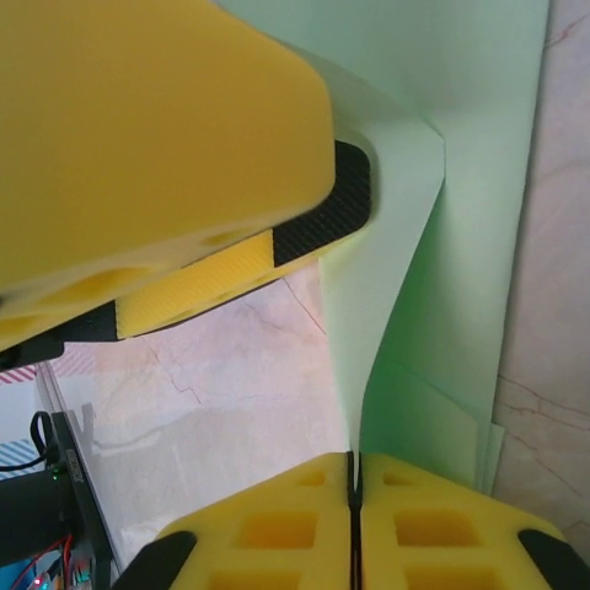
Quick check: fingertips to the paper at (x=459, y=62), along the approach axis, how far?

0.023 m.

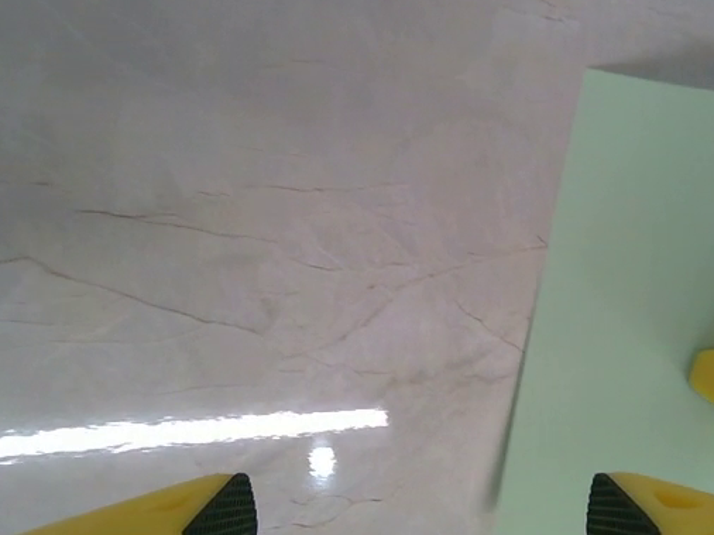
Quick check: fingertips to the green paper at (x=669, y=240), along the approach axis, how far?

0.144 m.

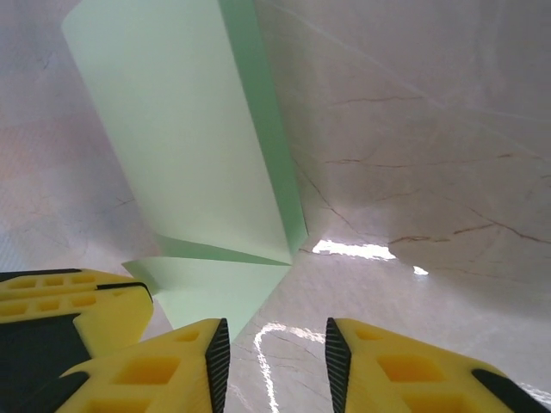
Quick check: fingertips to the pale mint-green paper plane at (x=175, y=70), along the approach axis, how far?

0.058 m.

